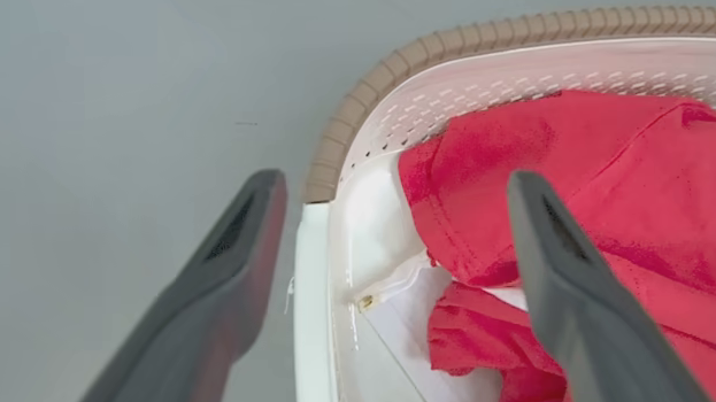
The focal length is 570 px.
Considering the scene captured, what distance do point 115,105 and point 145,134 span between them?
2.2 cm

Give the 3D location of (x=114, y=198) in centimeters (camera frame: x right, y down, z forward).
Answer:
(-12.7, -0.2, 30.0)

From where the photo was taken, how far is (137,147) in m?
0.303

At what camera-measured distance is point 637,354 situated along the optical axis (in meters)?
0.069

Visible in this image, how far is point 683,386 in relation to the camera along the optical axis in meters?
0.065

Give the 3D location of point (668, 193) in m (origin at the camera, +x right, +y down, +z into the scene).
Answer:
(0.139, -0.003, 0.247)

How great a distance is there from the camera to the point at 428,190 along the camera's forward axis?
0.258 meters

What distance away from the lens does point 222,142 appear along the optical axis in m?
0.311

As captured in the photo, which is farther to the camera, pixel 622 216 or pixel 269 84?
pixel 269 84

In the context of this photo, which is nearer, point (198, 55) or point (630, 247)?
point (630, 247)

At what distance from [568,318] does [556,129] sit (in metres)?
0.177

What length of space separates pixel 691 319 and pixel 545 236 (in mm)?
212

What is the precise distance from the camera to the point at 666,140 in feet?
0.799

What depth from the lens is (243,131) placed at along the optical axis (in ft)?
1.030

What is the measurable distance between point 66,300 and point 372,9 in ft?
0.758

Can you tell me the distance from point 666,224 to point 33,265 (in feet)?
1.004

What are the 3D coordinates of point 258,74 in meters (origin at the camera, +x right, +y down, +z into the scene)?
(-0.056, -0.072, 0.316)

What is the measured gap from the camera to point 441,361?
26.3 centimetres

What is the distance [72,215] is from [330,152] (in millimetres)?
185

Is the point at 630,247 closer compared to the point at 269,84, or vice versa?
the point at 630,247

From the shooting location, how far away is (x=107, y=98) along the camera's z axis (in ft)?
0.985
